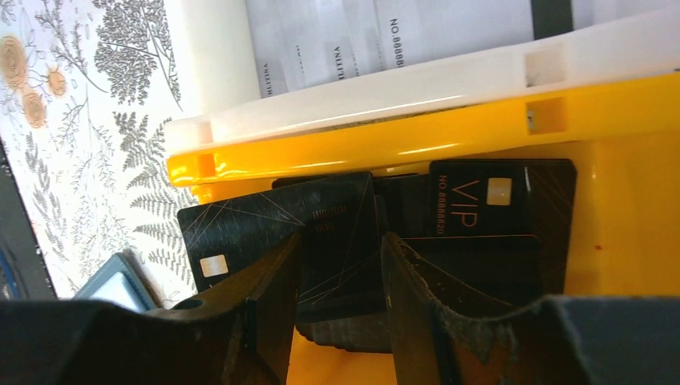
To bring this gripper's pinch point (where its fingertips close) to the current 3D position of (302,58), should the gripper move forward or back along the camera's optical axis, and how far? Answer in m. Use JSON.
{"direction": "forward", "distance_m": 0.021}

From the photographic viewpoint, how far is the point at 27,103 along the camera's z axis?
0.886ft

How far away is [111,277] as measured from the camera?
251mm

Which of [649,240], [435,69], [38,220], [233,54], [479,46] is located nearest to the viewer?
[435,69]

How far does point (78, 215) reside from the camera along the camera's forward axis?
10.58 inches

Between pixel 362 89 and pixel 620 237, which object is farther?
pixel 620 237

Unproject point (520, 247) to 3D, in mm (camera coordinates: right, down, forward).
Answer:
(60, 17, 118)

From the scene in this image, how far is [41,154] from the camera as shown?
0.28m

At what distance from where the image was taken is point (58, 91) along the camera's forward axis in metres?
0.25

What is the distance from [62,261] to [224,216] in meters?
0.25

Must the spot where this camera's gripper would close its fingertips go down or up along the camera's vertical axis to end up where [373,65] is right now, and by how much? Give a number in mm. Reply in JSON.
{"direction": "up", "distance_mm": 77}

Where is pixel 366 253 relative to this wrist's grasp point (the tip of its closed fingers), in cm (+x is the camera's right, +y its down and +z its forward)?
(0.9, 0.3, -2.0)

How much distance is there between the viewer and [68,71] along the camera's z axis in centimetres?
24.4

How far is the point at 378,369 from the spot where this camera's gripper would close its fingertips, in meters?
0.07

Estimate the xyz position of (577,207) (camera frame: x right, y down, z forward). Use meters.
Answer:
(0.084, 0.004, 0.124)

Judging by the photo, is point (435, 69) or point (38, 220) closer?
point (435, 69)

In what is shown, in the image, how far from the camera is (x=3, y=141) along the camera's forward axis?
294mm

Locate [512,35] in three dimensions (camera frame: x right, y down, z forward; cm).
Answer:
(6.6, -6.3, 13.4)

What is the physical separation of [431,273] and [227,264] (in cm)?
8.6

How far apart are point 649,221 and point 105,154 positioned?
30.3 cm

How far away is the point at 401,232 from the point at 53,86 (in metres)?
0.28

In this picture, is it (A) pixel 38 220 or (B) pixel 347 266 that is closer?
(B) pixel 347 266

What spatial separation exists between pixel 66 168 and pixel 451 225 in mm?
291

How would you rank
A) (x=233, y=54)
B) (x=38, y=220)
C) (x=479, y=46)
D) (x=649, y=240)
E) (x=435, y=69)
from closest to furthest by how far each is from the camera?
(x=435, y=69) → (x=649, y=240) → (x=479, y=46) → (x=233, y=54) → (x=38, y=220)

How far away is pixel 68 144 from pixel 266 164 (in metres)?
0.25

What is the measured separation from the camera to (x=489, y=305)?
7.2 centimetres

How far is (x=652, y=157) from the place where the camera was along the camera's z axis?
0.11 meters
